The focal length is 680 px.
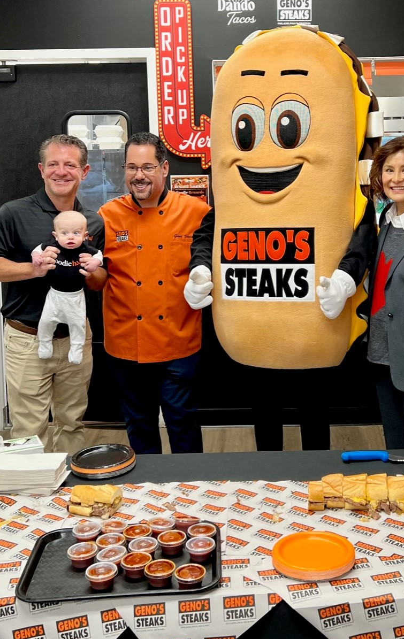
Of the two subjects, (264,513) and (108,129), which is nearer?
(264,513)

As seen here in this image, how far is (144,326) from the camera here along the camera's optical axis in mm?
2741

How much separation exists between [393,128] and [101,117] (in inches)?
70.5

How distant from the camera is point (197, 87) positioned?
4184mm

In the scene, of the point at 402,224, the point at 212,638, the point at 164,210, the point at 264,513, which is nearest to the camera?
the point at 212,638

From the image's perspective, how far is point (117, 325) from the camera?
9.20 ft

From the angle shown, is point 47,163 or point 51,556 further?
point 47,163

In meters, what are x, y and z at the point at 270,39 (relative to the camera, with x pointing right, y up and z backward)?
(0.23, 0.94, -2.32)

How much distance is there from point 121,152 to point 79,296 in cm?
189

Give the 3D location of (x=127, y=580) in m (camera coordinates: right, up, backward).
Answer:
(-0.14, -0.48, -1.25)

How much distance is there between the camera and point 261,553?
1.34 meters

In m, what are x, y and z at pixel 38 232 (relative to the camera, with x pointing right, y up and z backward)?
(-0.66, 0.35, -2.77)

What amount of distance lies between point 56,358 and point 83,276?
0.39 meters

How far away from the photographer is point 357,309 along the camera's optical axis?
2.42m

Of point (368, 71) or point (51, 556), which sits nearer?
point (51, 556)

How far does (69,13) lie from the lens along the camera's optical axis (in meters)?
4.15

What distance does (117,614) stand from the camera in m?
1.18

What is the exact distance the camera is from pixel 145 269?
2.74m

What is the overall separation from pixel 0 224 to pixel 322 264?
1.31 meters

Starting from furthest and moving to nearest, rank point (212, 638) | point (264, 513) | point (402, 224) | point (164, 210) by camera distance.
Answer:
point (164, 210), point (402, 224), point (264, 513), point (212, 638)

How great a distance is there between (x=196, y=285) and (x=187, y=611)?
1456mm

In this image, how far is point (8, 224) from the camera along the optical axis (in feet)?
9.08

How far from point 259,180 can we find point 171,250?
1.72 ft
